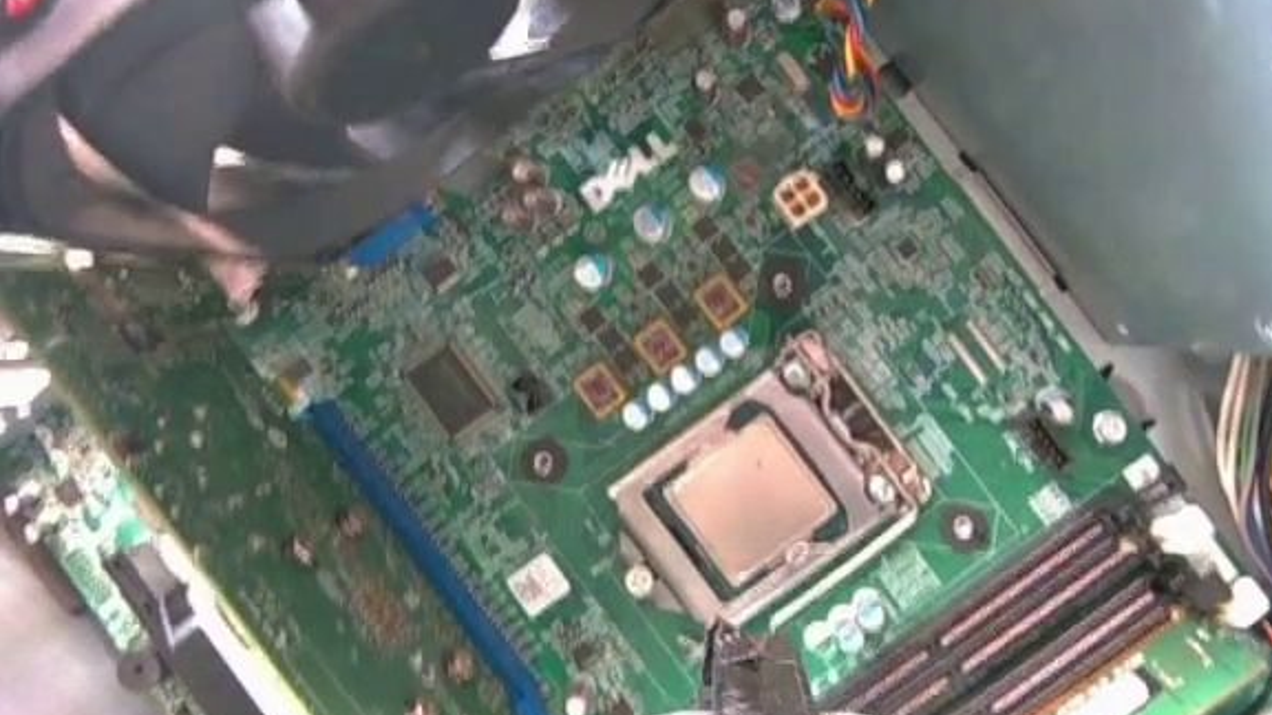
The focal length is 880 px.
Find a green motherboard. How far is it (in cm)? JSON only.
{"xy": [696, 360], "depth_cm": 21.2}
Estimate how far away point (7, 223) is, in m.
0.09
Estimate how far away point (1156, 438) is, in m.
0.22
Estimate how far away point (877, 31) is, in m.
0.22
